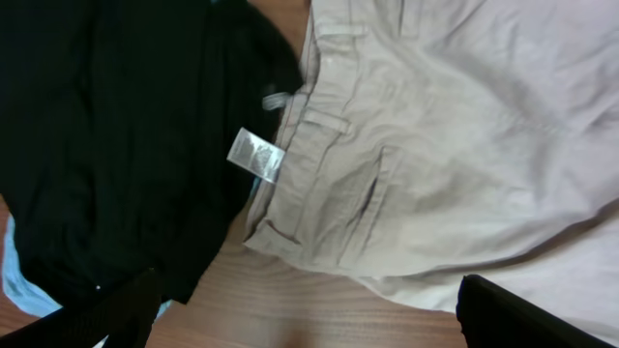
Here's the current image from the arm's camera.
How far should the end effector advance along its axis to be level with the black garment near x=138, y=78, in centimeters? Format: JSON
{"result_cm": 26.0}
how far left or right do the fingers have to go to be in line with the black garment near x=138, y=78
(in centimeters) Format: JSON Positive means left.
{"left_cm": 17.7}
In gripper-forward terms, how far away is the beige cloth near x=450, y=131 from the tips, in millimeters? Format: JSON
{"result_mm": 259}
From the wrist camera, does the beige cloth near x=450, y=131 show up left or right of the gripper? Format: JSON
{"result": "right"}
